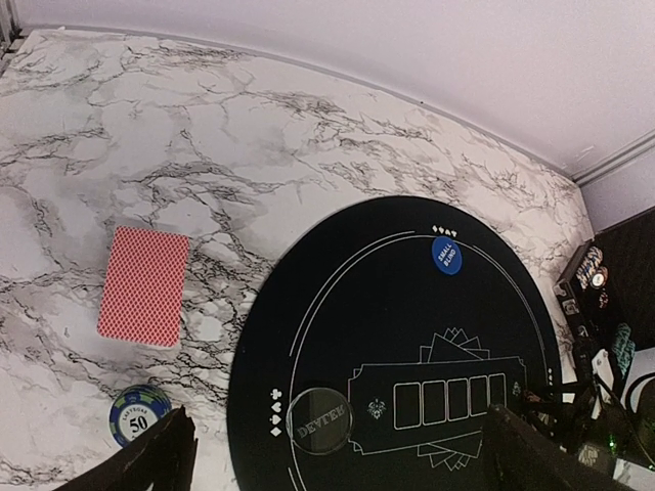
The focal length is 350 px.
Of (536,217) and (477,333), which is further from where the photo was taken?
(536,217)

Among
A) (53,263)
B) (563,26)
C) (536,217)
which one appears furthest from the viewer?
(536,217)

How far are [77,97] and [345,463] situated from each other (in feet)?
1.482

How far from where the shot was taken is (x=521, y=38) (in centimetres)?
38.4

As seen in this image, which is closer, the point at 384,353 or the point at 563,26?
the point at 384,353

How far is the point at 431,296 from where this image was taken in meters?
0.373

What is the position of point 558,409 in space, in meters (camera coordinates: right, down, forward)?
(0.263, 0.184, 0.318)

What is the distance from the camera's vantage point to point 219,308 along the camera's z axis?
0.276 meters

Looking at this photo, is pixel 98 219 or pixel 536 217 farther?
pixel 536 217

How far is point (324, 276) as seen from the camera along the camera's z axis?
0.325 meters

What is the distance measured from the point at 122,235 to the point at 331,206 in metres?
0.206

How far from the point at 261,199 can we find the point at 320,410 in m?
0.202

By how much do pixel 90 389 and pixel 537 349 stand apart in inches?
21.05

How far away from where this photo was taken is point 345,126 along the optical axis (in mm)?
408

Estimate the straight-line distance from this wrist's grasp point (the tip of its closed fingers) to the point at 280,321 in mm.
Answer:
206

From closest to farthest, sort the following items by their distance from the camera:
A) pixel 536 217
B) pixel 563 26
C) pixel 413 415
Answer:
1. pixel 413 415
2. pixel 563 26
3. pixel 536 217

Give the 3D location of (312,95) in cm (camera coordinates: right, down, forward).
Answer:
(-2.7, -19.6, 40.3)

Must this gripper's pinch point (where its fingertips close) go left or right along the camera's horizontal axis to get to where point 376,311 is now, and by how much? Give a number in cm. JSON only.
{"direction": "right", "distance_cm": 4.1}

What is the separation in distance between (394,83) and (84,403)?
54.7 cm

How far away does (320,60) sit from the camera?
43.4 centimetres

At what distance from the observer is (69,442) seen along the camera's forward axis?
0.185m

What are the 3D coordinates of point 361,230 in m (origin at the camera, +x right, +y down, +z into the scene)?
(0.029, -0.023, 0.361)

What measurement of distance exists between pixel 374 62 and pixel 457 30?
0.428 ft

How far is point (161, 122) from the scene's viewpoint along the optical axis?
12.02 inches

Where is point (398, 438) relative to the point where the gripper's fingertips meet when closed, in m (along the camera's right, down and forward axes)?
(0.062, 0.128, 0.208)

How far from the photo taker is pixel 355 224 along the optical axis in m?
0.360

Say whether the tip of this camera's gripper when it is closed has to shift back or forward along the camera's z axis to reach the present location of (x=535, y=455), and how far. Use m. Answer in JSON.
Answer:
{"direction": "back", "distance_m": 0.032}
